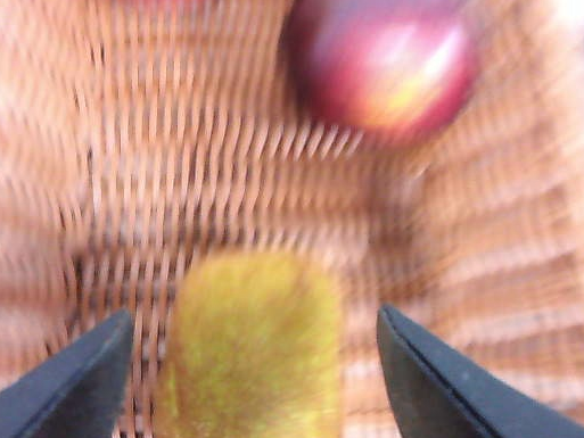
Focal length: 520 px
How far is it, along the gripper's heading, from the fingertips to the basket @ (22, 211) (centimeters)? roughly 4.6 cm
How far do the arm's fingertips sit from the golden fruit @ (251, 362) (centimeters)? roughly 2.2 cm
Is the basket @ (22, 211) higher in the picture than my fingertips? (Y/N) Y
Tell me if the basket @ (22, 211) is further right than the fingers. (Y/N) N
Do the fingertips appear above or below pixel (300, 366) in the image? above
